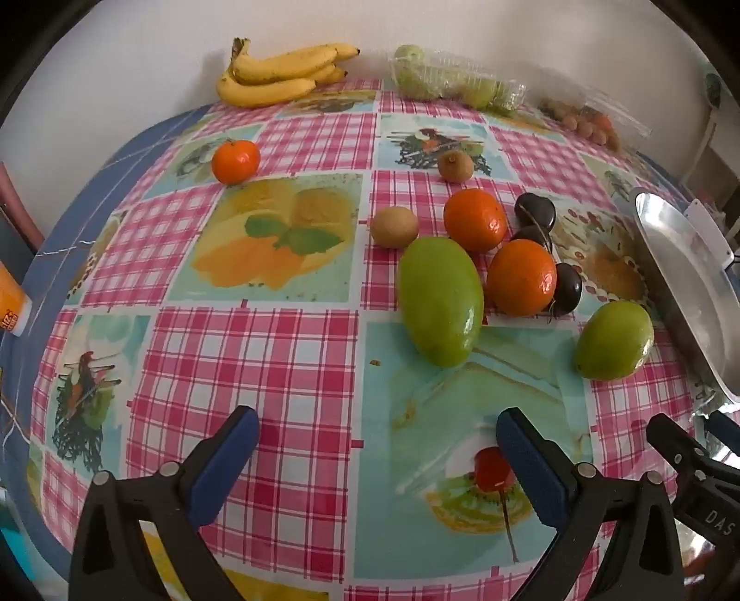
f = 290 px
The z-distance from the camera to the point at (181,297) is 138 mm.
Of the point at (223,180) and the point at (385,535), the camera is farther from the point at (223,180).
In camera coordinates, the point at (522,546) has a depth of 79 mm.
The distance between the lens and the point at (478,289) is 106 mm.
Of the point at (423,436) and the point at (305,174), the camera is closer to the point at (423,436).
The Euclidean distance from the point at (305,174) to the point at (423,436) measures 191 mm.
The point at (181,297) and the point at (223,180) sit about 102 mm from each other.
